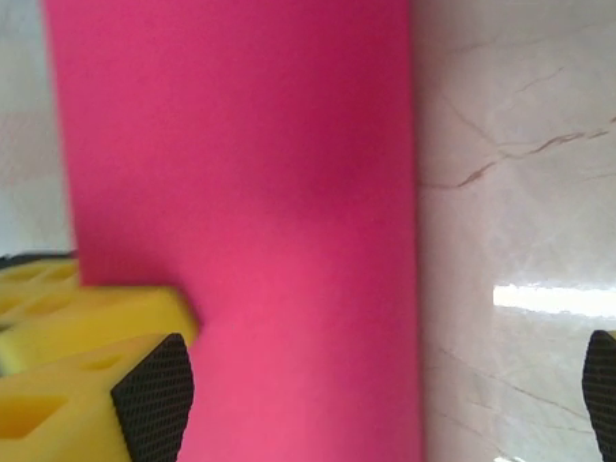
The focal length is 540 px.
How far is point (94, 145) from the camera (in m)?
0.128
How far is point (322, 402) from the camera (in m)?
0.137
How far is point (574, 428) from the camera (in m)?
0.136
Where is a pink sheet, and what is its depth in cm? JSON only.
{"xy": [228, 18], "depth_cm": 11.4}
